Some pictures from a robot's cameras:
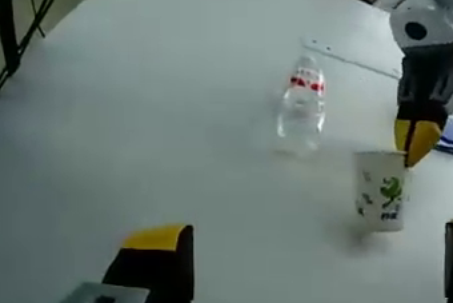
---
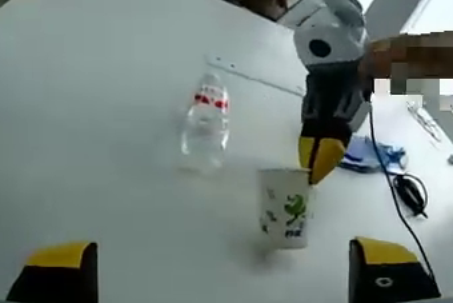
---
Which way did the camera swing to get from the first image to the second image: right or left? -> right
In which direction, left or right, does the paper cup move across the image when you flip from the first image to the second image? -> left
